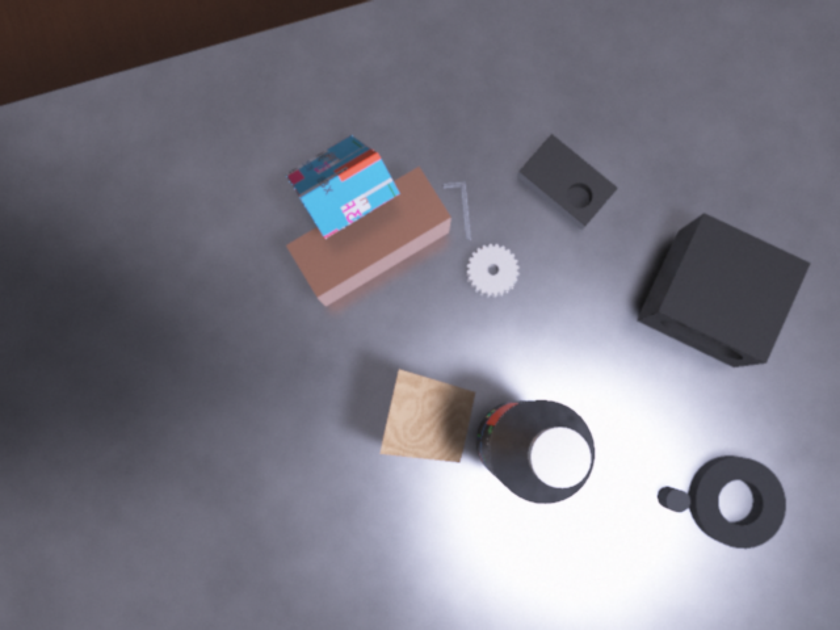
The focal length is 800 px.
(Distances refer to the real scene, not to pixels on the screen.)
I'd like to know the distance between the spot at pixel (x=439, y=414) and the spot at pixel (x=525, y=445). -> roughly 5 in
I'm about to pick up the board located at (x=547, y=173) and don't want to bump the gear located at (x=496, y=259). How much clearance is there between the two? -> roughly 2 in
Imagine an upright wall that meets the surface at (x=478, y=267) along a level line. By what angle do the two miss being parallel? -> roughly 89°
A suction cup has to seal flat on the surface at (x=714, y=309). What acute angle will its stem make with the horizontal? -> roughly 90°
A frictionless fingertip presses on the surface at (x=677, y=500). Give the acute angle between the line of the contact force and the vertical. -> roughly 0°
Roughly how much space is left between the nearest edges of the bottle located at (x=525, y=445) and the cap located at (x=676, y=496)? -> roughly 3 in
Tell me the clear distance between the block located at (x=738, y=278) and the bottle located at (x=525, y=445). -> roughly 4 in
